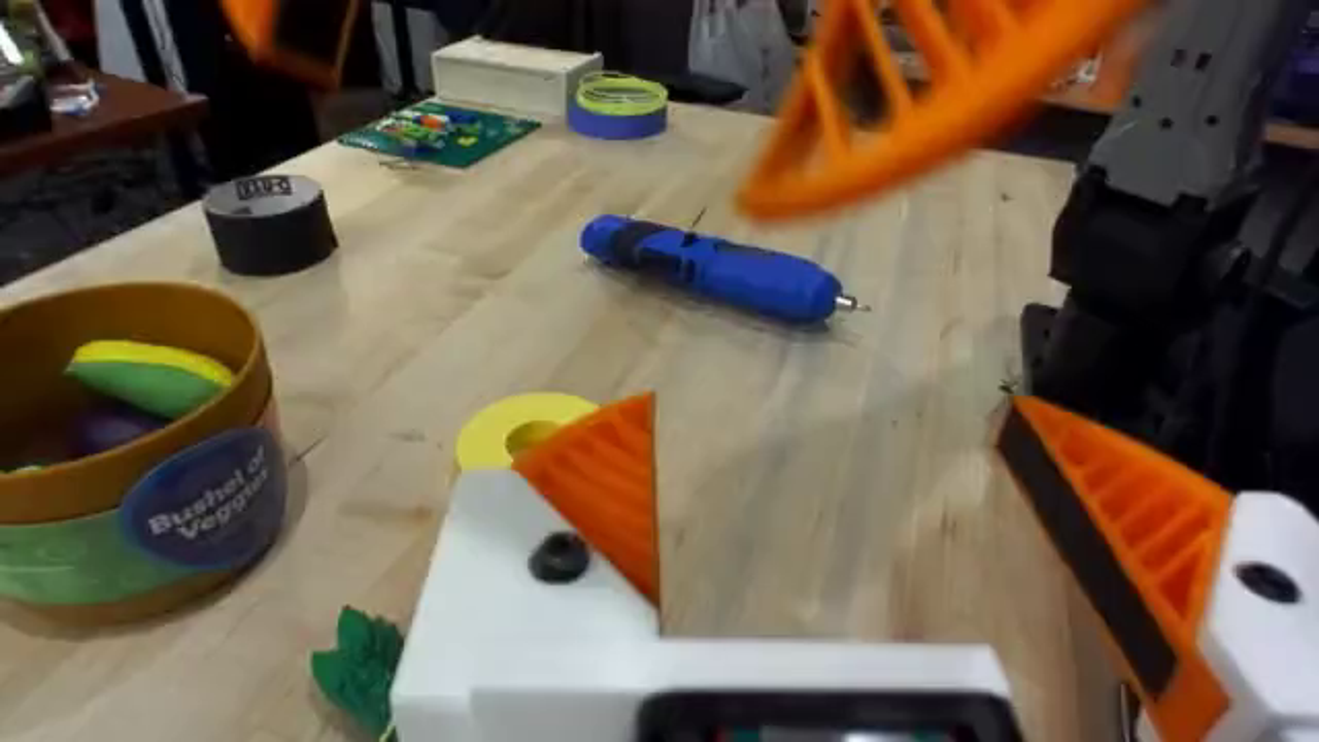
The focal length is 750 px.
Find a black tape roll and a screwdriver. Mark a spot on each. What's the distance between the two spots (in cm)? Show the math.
Black tape roll: at (268, 215), depth ≈ 55.0 cm
Screwdriver: at (767, 281), depth ≈ 52.6 cm
Offset in the image plane ≈ 36.5 cm
Depth offset = 55.0 − 52.6 = 2.4 cm
Total distance = √(offset in the image plane² + depth offset²) = √(36.5² + 2.4²) = 36.6 cm
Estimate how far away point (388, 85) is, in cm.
249.2
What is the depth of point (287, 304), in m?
0.540
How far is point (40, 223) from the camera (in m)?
2.652
